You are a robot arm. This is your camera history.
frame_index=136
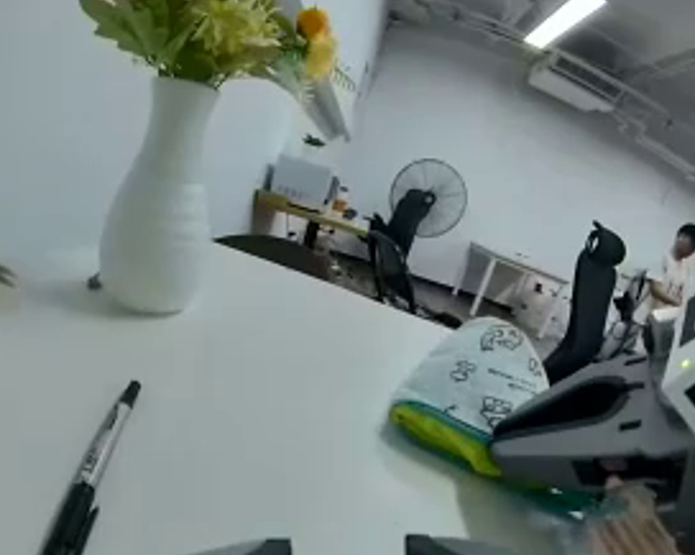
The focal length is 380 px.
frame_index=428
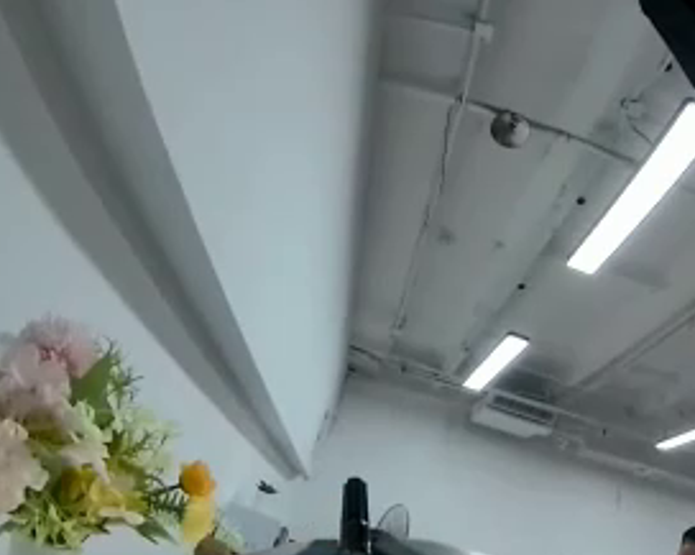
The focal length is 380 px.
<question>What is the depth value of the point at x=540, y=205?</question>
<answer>2474 mm</answer>
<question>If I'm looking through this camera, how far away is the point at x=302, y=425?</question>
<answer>2710 mm</answer>
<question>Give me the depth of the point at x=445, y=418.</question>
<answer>4769 mm</answer>
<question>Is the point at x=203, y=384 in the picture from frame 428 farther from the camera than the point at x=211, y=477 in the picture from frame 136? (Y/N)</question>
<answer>Y</answer>
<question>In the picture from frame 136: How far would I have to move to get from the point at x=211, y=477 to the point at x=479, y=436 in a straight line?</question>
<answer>172 mm</answer>
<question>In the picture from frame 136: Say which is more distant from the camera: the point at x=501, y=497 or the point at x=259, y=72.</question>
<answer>the point at x=259, y=72</answer>
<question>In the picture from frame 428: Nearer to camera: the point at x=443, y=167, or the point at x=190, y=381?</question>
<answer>the point at x=190, y=381</answer>
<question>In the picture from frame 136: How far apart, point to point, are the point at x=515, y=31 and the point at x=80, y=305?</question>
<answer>4726 mm</answer>
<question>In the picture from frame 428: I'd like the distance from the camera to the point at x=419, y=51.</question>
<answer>1811 mm</answer>
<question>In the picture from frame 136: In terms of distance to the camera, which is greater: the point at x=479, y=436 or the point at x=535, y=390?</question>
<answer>the point at x=535, y=390</answer>
